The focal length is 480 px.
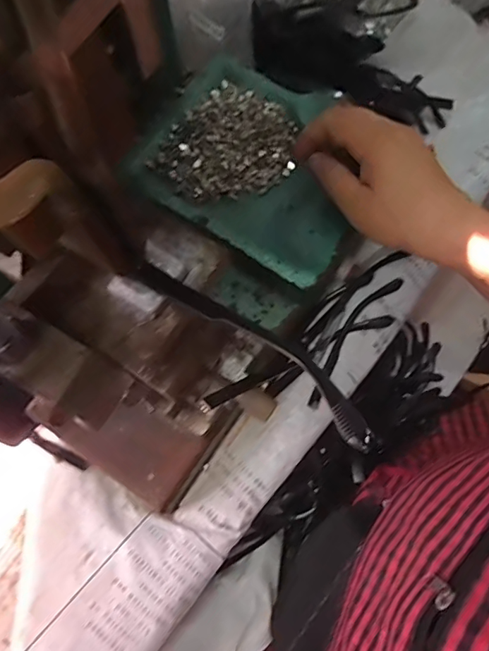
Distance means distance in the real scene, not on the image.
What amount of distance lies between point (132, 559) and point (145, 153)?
13.45 inches

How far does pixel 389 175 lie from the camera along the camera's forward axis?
0.318m

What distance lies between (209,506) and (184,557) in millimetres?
43

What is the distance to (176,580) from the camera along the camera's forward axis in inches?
14.67

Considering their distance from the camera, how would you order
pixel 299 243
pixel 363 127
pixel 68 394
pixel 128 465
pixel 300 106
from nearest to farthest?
1. pixel 68 394
2. pixel 363 127
3. pixel 128 465
4. pixel 299 243
5. pixel 300 106

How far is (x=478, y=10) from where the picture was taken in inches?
27.56

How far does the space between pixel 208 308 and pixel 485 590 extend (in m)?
0.192

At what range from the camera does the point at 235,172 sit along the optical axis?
426 mm

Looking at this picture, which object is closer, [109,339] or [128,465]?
[109,339]

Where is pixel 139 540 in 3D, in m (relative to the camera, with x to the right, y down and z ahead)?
(-0.084, 0.172, 0.377)

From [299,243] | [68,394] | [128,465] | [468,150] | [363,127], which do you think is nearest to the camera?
[68,394]

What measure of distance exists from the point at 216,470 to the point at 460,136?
48.1 centimetres

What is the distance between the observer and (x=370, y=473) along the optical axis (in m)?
0.455

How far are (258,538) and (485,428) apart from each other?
26.0 cm

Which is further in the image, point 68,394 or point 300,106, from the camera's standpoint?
point 300,106

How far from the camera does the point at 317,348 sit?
0.432 metres

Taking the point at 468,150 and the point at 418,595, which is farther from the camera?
the point at 468,150

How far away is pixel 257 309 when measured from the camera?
40.7cm

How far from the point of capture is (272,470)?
40.5cm

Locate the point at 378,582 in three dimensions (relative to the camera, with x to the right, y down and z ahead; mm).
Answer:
(86, 165, 296)

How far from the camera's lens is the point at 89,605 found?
361mm

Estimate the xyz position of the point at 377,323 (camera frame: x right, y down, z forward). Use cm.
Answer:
(12.3, -0.2, 43.7)

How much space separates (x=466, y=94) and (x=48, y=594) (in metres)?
0.686
